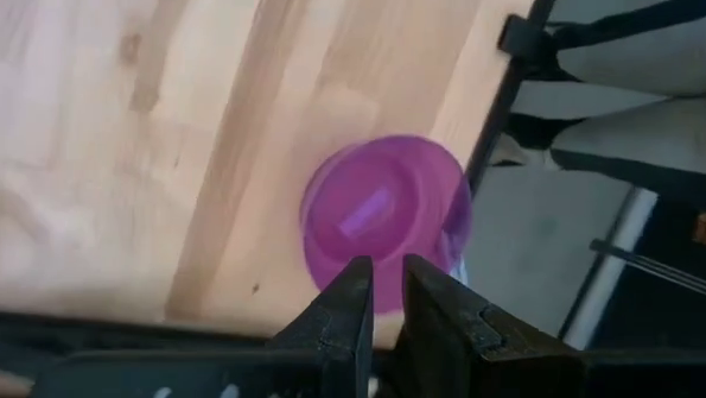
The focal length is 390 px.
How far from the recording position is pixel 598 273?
1.90 metres

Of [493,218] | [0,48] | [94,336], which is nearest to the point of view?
[0,48]

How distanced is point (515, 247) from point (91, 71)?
1.61 meters

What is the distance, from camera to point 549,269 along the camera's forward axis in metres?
1.70

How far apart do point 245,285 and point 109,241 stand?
0.08 metres

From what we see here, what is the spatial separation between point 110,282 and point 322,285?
130mm

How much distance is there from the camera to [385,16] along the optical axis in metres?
0.25

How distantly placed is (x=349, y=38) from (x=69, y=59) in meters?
0.15

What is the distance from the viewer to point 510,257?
1.57 m

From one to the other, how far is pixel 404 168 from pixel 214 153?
0.13 meters

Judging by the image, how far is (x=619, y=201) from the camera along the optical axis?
1.78 meters

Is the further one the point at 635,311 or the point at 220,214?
the point at 635,311

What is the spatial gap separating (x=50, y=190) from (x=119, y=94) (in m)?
0.06

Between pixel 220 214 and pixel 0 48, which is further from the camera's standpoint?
pixel 220 214

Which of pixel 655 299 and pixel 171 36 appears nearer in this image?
pixel 171 36

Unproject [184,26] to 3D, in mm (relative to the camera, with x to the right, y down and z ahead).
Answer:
(-89, -91, 204)

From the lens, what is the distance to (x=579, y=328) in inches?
73.55

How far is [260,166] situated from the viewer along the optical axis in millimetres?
239

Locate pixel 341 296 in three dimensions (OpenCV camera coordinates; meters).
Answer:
(-0.002, 0.020, 0.077)

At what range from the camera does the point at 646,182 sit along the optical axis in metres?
0.67

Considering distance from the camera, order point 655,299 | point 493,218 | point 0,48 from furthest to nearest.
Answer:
point 655,299 → point 493,218 → point 0,48

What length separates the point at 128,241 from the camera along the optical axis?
219 millimetres

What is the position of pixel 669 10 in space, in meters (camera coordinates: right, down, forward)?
(0.516, -0.307, 0.627)
